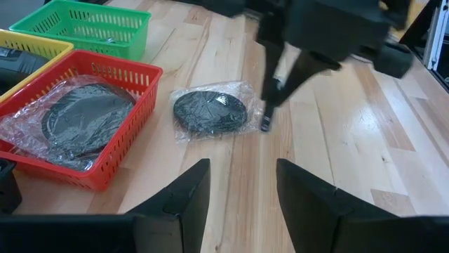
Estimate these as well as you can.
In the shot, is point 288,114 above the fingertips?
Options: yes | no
yes
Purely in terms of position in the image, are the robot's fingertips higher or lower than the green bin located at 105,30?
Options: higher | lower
lower
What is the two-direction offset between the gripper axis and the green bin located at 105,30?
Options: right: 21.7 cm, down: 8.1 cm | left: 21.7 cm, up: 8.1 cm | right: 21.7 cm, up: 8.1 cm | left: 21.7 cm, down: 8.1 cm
left: 21.7 cm, up: 8.1 cm
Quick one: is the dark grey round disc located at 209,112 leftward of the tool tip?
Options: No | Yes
Yes
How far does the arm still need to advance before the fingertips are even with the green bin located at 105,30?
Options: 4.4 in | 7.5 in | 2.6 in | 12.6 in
12.6 in
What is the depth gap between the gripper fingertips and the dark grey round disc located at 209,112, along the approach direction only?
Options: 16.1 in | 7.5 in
7.5 in
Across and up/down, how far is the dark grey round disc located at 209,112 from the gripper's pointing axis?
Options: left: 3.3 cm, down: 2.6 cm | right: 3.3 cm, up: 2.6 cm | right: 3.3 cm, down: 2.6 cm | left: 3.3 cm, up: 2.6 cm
left: 3.3 cm, down: 2.6 cm
